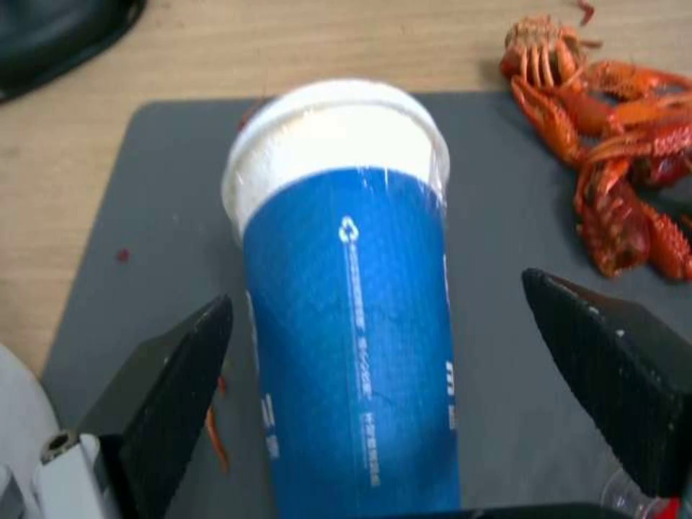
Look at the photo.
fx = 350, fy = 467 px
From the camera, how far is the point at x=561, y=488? It's 6 inches away.
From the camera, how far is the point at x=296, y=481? It's 5 inches away.
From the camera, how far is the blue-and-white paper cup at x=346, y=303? It's 4 inches away.
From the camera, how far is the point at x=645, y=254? It's 7 inches away.
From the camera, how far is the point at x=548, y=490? It's 6 inches away.
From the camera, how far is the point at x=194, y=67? It's 13 inches away.
